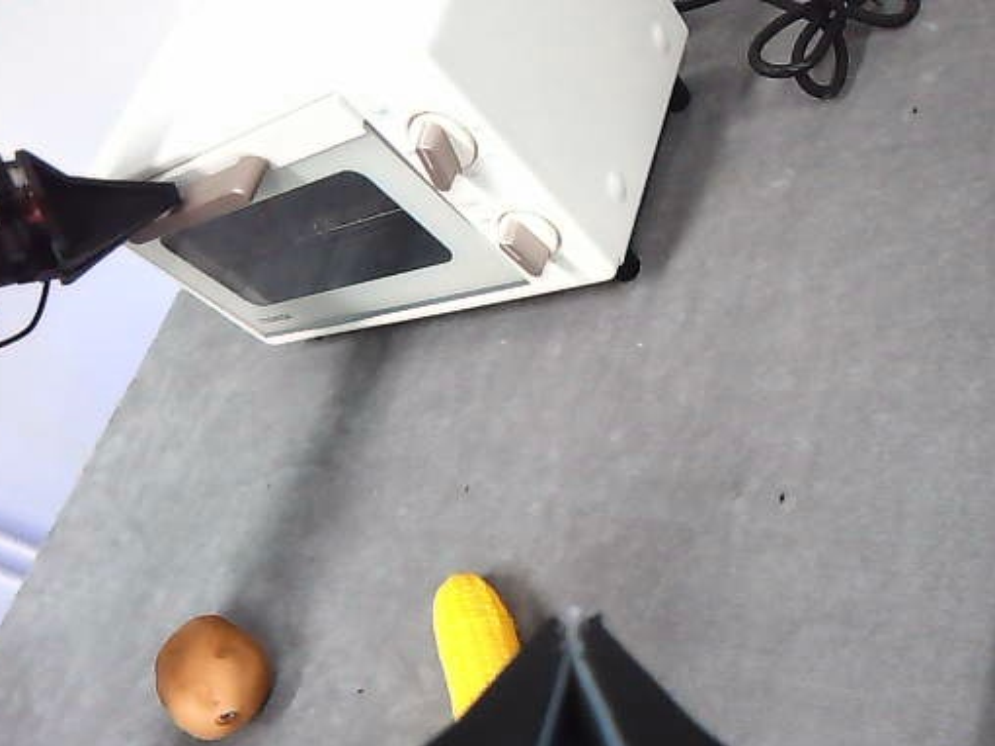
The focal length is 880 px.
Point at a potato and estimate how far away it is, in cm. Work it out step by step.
Pixel: (213, 676)
Edges: (169, 636), (252, 719)
Apparent span = √((252 - 169)² + (719 - 636)²) = 117 px
True span ≈ 7.8 cm
Depth = focal length × true span / apparent span = 880 × 7.8 / 117 = 58.7 cm
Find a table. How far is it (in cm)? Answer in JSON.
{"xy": [818, 391], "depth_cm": 44.2}
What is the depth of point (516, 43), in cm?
45.3
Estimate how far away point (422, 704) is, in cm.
49.3
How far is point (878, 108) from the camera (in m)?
0.508
